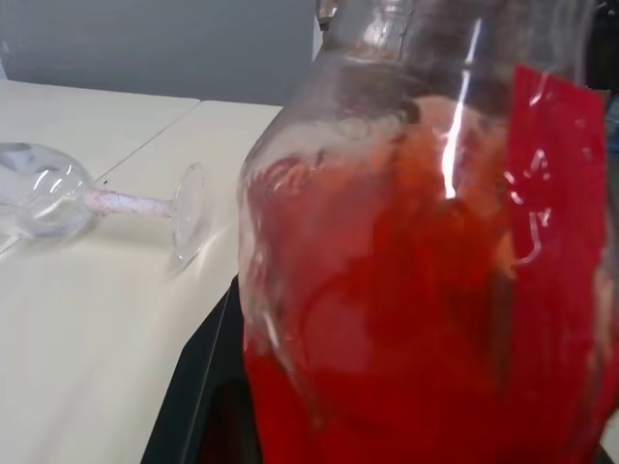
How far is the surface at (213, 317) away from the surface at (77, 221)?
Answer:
Around 214 mm, point to point.
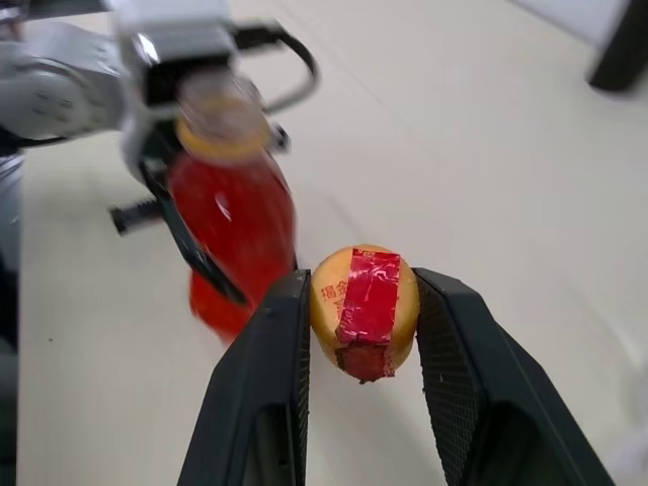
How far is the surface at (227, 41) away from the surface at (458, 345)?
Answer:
Around 157 mm, point to point.
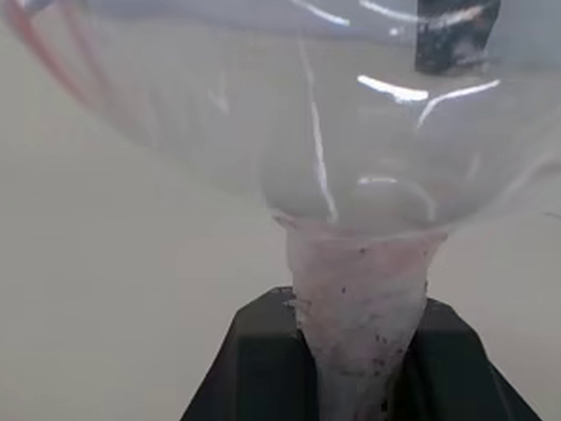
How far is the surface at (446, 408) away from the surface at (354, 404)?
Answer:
Around 11 mm, point to point.
